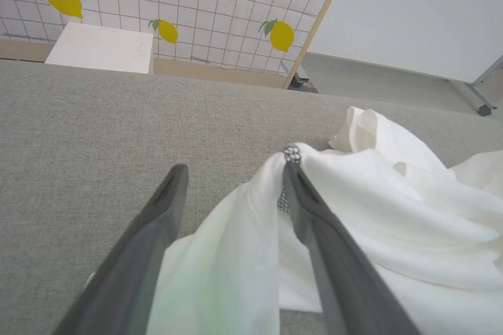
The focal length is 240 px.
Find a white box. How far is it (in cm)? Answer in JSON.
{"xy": [101, 48], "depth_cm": 59.5}
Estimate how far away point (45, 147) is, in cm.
16.5
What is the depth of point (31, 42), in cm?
64.5
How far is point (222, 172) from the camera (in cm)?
18.5
